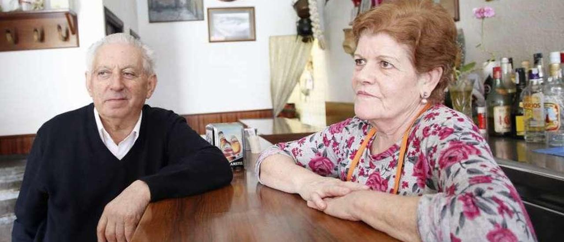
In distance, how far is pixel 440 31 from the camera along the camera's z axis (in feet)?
3.70

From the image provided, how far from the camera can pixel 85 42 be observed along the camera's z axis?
4.06 m

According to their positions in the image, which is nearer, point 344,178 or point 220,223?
point 220,223

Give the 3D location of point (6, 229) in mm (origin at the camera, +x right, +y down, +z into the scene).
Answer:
(-1745, 689, 2826)

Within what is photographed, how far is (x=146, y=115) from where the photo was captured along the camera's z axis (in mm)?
1716

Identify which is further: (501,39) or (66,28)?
(66,28)

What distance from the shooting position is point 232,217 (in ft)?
3.45

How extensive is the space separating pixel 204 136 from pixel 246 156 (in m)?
0.93

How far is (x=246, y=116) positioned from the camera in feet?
22.1

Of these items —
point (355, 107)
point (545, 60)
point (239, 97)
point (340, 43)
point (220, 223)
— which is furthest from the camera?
point (239, 97)

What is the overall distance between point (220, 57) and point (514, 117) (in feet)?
16.5

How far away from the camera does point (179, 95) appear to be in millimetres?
6551

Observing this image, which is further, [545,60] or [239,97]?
[239,97]

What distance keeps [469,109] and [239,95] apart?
480 cm

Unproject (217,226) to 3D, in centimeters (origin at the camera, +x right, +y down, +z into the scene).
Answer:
(-14, 23, 98)

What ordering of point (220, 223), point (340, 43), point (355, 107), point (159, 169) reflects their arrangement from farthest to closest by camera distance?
point (340, 43) > point (159, 169) > point (355, 107) > point (220, 223)

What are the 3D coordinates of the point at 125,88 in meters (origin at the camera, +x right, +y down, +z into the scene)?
(-0.57, -0.12, 1.62)

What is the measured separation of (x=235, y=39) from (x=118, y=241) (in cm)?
549

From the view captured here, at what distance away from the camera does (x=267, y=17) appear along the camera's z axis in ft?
21.8

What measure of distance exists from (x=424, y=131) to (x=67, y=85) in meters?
3.82

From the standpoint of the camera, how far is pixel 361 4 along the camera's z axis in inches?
171

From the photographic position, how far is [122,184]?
5.12 ft

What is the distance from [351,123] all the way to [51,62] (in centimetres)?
352
